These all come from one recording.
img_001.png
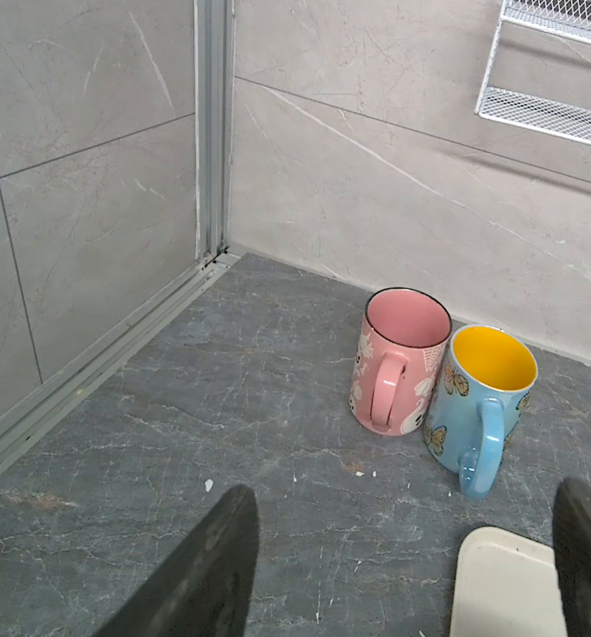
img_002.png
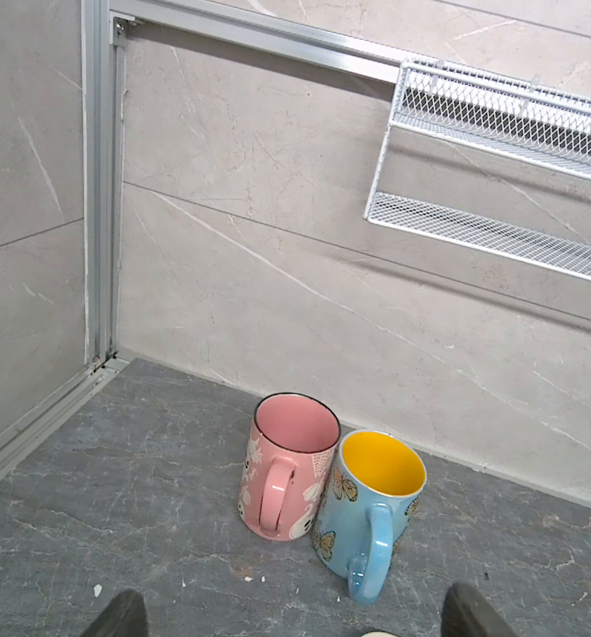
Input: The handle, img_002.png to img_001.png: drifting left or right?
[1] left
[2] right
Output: 2
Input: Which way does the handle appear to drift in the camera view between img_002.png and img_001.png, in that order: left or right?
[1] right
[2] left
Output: 1
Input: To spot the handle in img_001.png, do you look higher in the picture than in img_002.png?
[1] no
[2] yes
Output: 2
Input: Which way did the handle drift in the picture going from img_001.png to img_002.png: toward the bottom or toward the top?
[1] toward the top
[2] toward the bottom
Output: 2
